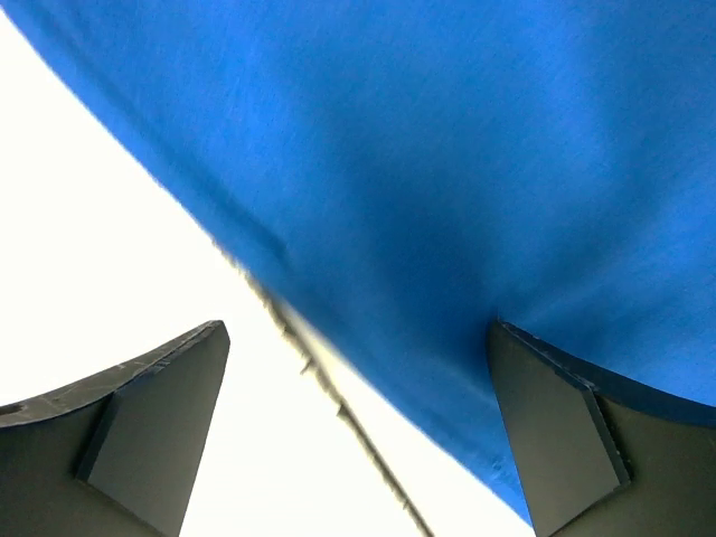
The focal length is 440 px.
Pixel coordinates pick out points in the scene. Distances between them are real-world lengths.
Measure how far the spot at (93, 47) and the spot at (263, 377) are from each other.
0.134 metres

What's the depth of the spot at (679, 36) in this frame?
0.101 metres

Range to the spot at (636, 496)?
0.067 metres

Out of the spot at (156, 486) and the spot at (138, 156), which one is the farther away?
the spot at (138, 156)

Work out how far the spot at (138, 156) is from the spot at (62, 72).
0.036 metres

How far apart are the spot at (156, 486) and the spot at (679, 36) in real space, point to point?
0.157 metres

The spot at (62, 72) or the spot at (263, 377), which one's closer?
the spot at (62, 72)

